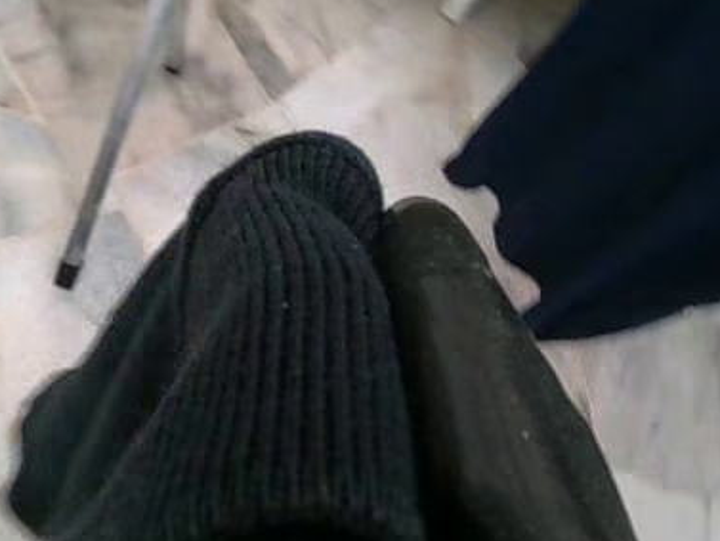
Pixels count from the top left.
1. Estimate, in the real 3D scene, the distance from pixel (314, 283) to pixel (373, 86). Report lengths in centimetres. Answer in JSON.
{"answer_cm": 122.2}
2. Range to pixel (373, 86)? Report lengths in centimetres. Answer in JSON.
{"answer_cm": 125.3}
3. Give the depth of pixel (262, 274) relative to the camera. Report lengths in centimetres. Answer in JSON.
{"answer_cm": 6.7}
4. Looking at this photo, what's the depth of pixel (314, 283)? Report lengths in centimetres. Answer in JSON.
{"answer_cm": 6.6}
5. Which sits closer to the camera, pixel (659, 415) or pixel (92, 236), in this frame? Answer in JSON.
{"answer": "pixel (92, 236)"}
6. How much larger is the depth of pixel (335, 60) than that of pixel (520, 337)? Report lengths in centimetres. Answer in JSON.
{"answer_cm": 117.7}
